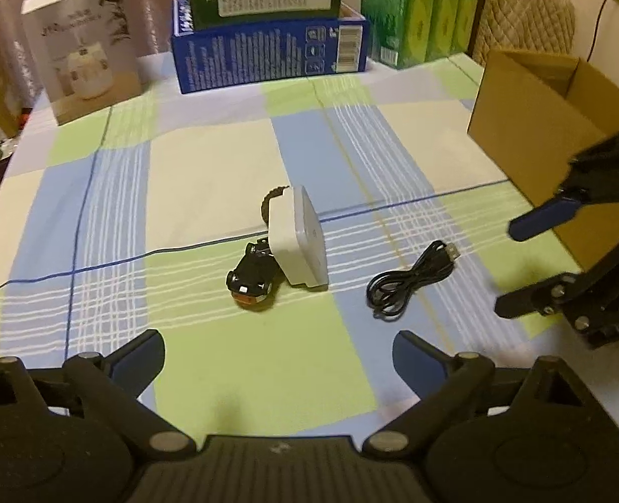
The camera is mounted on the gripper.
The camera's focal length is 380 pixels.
Determine the distance from the spot at column 301, row 207 to the plain brown cardboard box at column 541, row 122. A rough figure will do. Tell me briefly. Answer: Roughly 27 centimetres.
Please determine whether the black toy car at column 249, row 278 is closer to the camera than the tabletop at column 215, row 167. Answer: Yes
Estimate how far from the lens the blue box at column 269, row 48 is. A rough figure will do. Tell me briefly. Answer: About 46 centimetres.
Does the white square night light at column 296, row 243 fall at a range of less than 60 centimetres from the camera? Answer: Yes
Is it the spot at column 601, row 242 or the spot at column 57, row 47 that's farther from the camera? Tell me briefly. Answer: That would be the spot at column 57, row 47.
i need the depth for the plain brown cardboard box at column 541, row 122
A rough figure will do. Tell me briefly. Answer: Depth: 32 centimetres.
